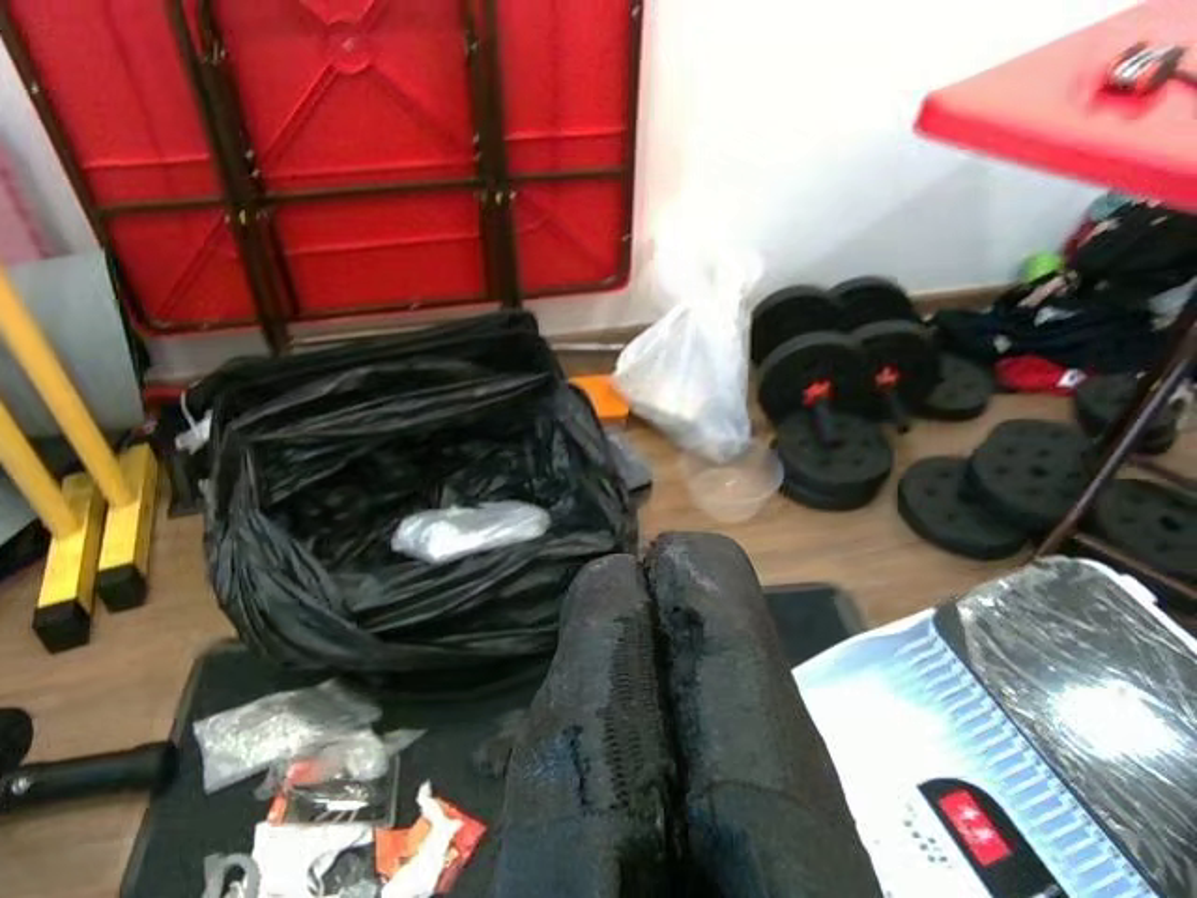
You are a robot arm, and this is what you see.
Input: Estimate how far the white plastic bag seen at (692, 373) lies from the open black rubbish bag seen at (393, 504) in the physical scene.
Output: 571 mm
